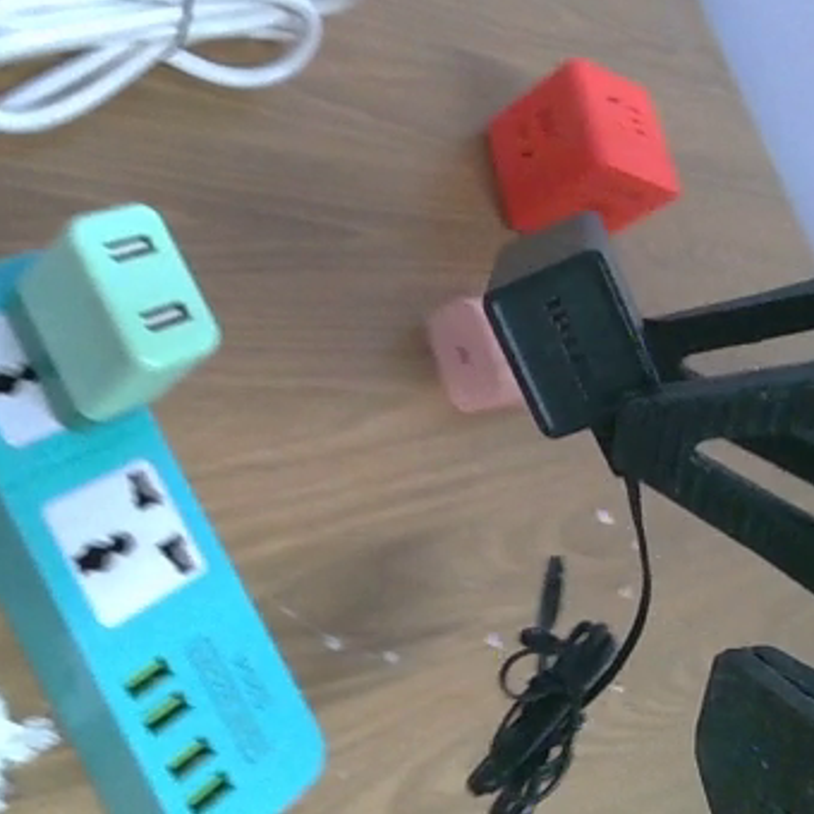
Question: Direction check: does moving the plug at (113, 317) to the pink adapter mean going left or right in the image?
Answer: right

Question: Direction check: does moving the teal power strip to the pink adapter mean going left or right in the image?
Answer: right

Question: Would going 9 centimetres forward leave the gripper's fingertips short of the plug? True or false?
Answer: True

